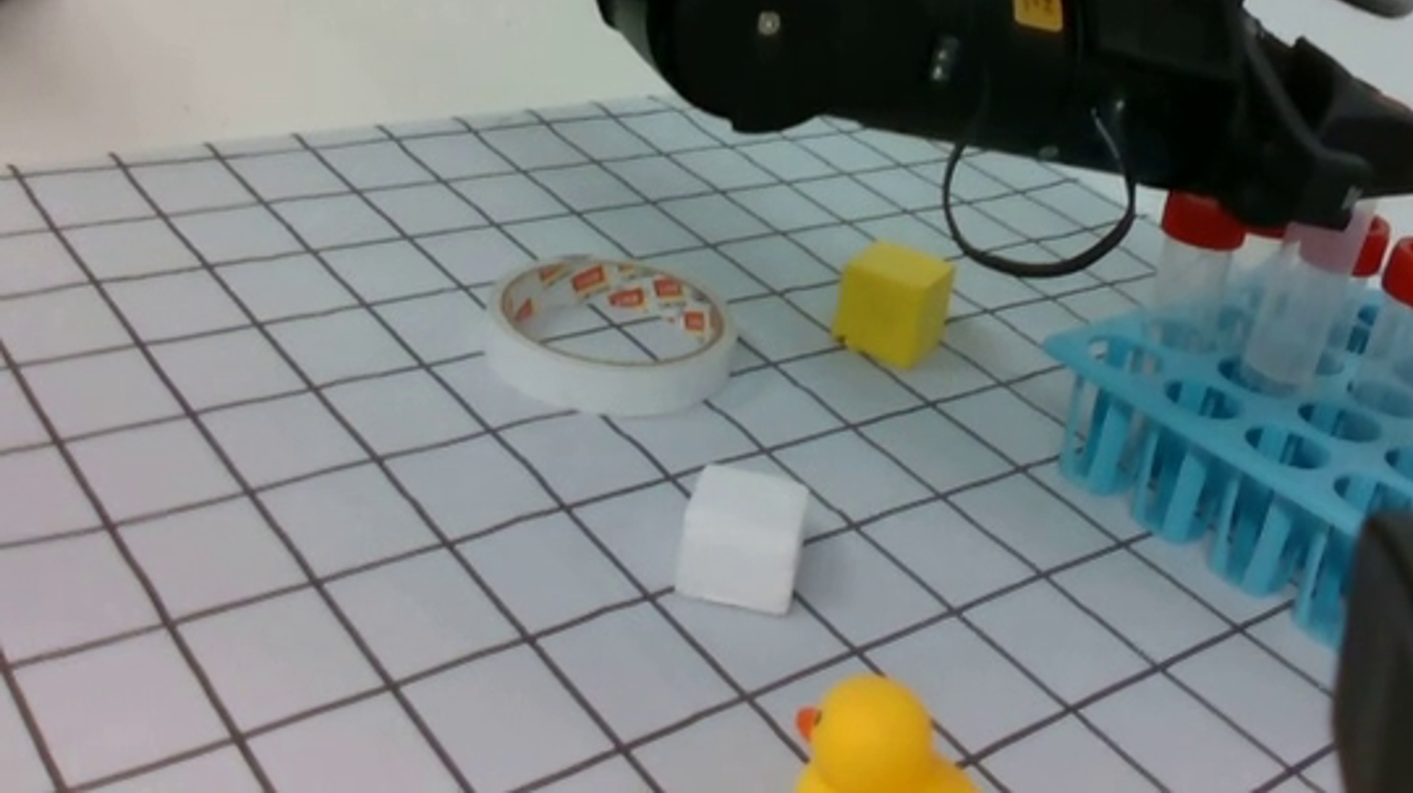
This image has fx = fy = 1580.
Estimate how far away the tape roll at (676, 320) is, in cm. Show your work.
True size ~ 8.8 cm
Edges: (489, 325), (733, 349)
Apparent size = sqrt((733 - 489)**2 + (349 - 325)**2) = 245 px
Distance from the camera = focal length * true size / apparent size = 1580 * 8.8 / 245 = 56.8 cm
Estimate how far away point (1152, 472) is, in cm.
55.0
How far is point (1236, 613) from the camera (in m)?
0.508
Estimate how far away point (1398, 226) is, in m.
0.725
